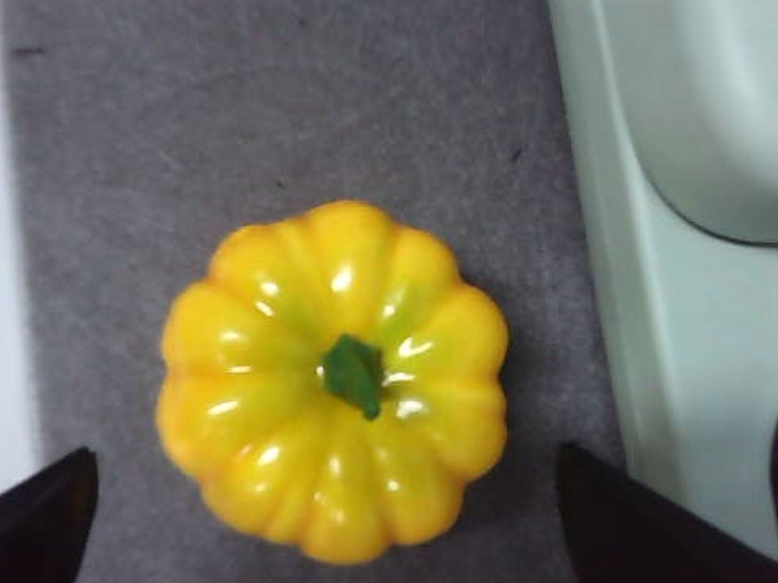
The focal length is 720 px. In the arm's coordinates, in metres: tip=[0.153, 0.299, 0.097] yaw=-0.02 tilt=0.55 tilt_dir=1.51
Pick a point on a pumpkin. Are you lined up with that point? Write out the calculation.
Pumpkin: at (334, 379)
Where the gripper would land: (328, 463)
Gap right in the picture ≈ 0.001 m
Gap up in the picture ≈ 0.016 m
Picture right, in the arm's axes = (cos(yaw), sin(yaw)) = (cos(-0.02), sin(-0.02)) = (1.000, -0.020)
Picture up, in the arm's axes = (-sin(yaw), cos(yaw)) = (0.020, 1.000)
Move = gap right × picture right + gap up × picture up = 0.001 × (1.000, -0.020) + 0.016 × (0.020, 1.000) = (0.001, 0.016) m
Target = tip + move = (0.153, 0.299) + (0.001, 0.016) = (0.154, 0.315) m
Length of the move = √(0.001² + 0.016²) = 0.016 m
Lined up (within 0.02 m)? 0.016 < 0.02, so yes
